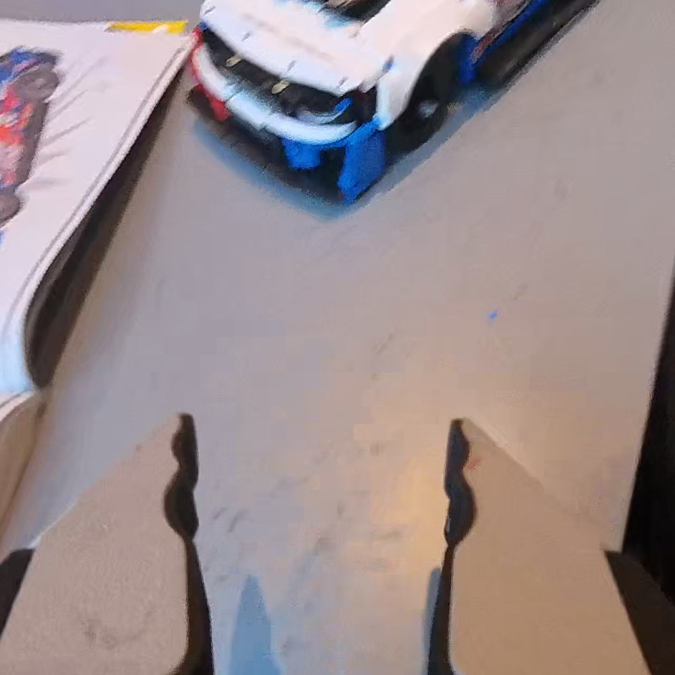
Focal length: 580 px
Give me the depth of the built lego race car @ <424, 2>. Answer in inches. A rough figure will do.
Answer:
Roughly 12 in.
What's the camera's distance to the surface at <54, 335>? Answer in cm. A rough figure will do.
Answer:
Roughly 29 cm.
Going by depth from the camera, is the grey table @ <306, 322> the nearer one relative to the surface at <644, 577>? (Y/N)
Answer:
N.
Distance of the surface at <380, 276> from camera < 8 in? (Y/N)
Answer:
N.
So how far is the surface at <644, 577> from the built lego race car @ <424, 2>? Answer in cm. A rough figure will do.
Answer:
Roughly 28 cm.
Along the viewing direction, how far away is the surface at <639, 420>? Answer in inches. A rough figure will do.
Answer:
Roughly 9 in.
